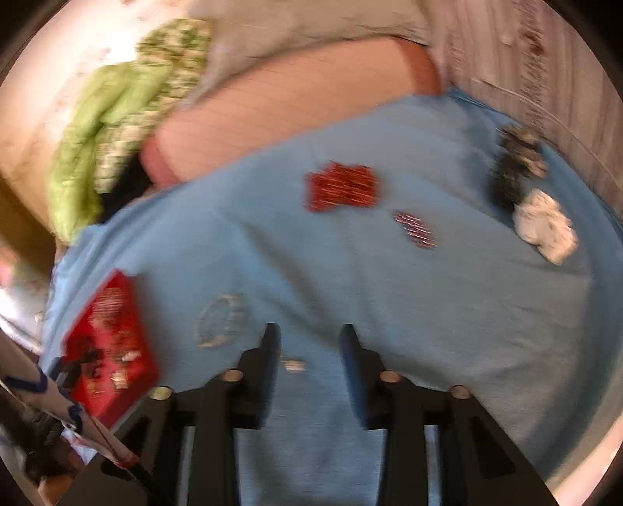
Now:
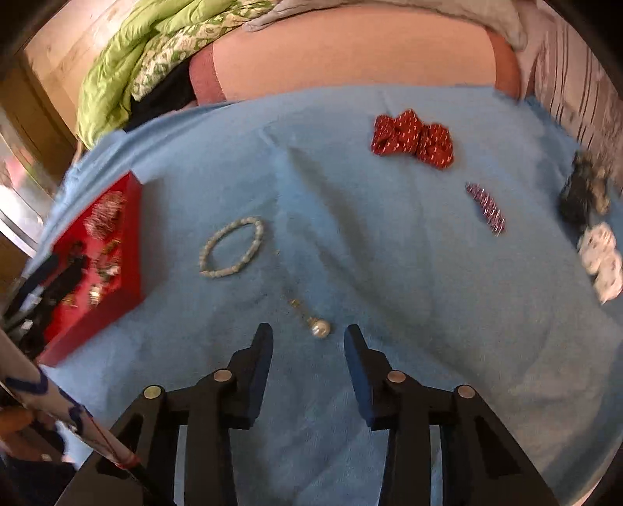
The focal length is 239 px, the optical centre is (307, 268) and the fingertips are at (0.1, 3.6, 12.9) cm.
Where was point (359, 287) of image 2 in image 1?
[319, 331]
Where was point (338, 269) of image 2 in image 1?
[300, 321]
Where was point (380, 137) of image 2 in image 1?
[313, 196]
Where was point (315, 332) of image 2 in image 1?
[292, 370]
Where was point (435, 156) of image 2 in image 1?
[360, 198]
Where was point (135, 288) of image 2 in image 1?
[151, 367]
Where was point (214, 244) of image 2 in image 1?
[202, 321]
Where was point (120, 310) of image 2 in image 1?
[144, 387]
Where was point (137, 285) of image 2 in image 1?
[152, 365]
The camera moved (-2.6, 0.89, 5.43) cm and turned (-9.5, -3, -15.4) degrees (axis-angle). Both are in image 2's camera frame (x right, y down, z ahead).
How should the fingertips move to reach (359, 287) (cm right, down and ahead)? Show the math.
In image 1: (319, 331)
Lens distortion: small
Without the rotation = (319, 331) rotated by (9.5, 3, 15.4) degrees = (319, 293)
Shift in x = 319 − 359 = -40 px
Pixels from centre = 319 − 307 = 12 px
Depth = (focal length × move right − pixels from centre × move ahead) ÷ shift = (239 × (-2.6) − 12 × 5.43) ÷ (-40) = (-621.4 − 65.16) ÷ (-40) = -686.56 ÷ (-40) = 17.2 cm
Right of the camera = (x − centre x) × depth ÷ focal length = (359 − 307) × 17.2 ÷ 239 = 3.7 cm
Down from the camera = (y − centre y) × depth ÷ focal length = (287 − 268) × 17.2 ÷ 239 = 1.4 cm
Offset = (right, down, depth) − fingertips = (3.7, 1.4, 17.2) − (0.1, 3.6, 12.9) = (3.6, -2.2, 4.3) cm
Between the fingers? no
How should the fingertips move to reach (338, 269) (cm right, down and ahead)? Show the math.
In image 1: (300, 321)
Lens distortion: small
Without the rotation = (300, 321) rotated by (9.5, 3, 15.4) degrees = (304, 279)
Shift in x = 304 − 338 = -34 px
Pixels from centre = 304 − 307 = -3 px
Depth = (focal length × move right − pixels from centre × move ahead) ÷ shift = (239 × (-2.6) − (-3) × 5.43) ÷ (-34) = (-621.4 − (-16.29)) ÷ (-34) = -605.11 ÷ (-34) = 17.8 cm
Right of the camera = (x − centre x) × depth ÷ focal length = (338 − 307) × 17.8 ÷ 239 = 2.3 cm
Down from the camera = (y − centre y) × depth ÷ focal length = (269 − 268) × 17.8 ÷ 239 = 0.1 cm
Offset = (right, down, depth) − fingertips = (2.3, 0.1, 17.8) − (0.1, 3.6, 12.9) = (2.2, -3.5, 4.9) cm
Between the fingers? no
